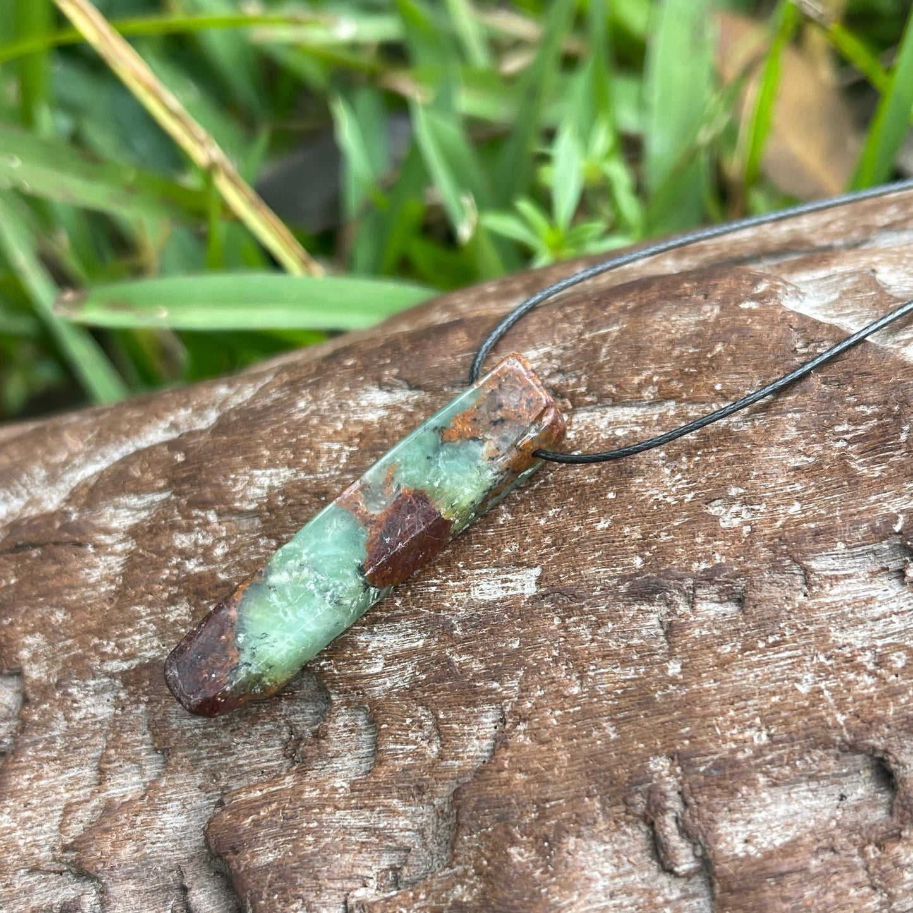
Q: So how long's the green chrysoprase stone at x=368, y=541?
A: Around 4.8 cm, longest side.
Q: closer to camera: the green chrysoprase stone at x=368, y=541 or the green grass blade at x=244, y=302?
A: I'd say the green chrysoprase stone.
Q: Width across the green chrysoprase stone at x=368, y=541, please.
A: Looks like 1.0 cm.
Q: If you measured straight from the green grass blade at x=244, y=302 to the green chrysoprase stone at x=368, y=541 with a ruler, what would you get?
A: 5.5 cm
